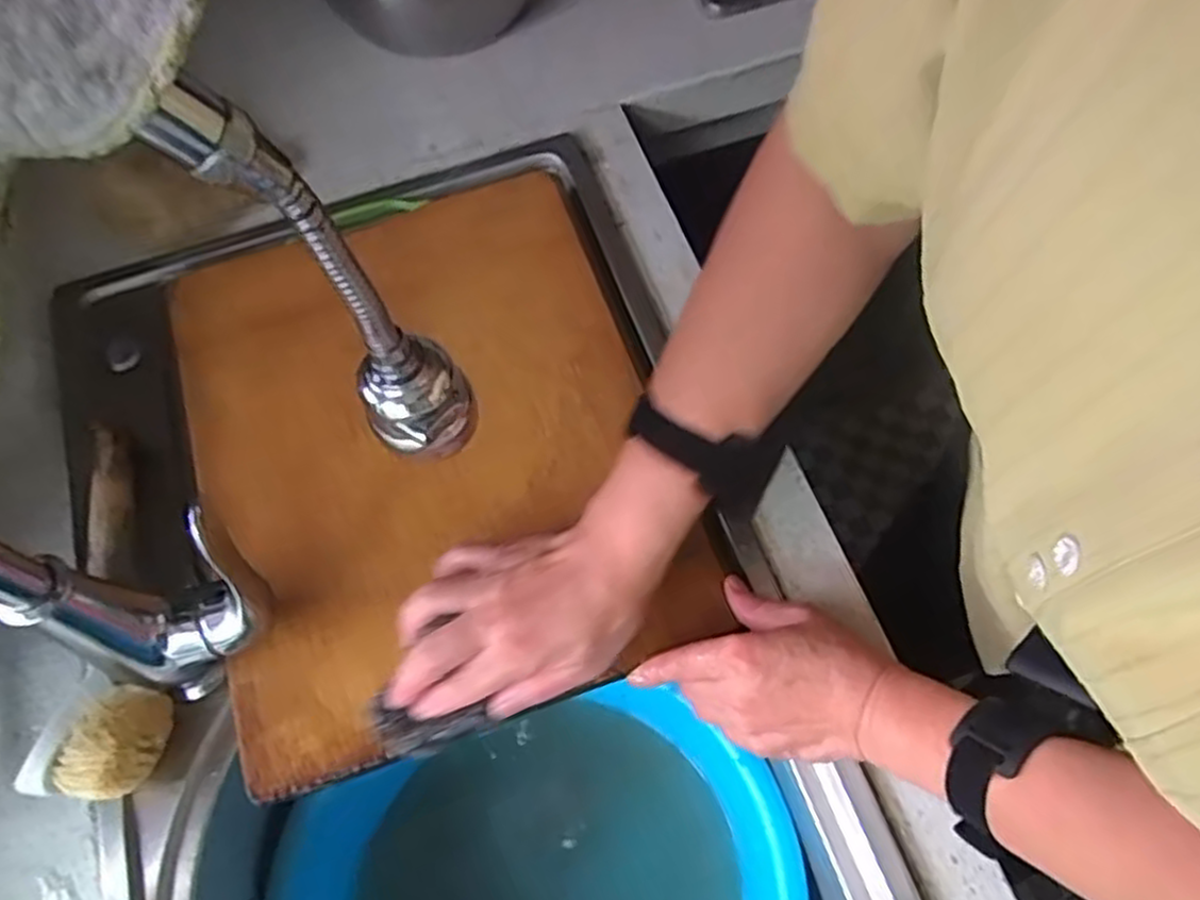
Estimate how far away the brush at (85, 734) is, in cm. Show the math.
Edges: (14, 789), (170, 698)
Real span across the view ≈ 10.2 cm
Span in pixels = √((170 − 14)² + (789 − 698)²) = 181 px
Focal length ≈ 780 px
Depth = focal length × real span ÷ span in pixels = 780 × 10.2 ÷ 181 = 44.0 cm
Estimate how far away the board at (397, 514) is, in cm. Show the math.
Edges: (185, 273), (373, 764)
Real span across the view ≈ 35.1 cm
Span in pixels = √((373 − 185)² + (764 − 273)²) = 526 px
Depth = focal length × real span ÷ span in pixels = 780 × 35.1 ÷ 526 = 52.0 cm
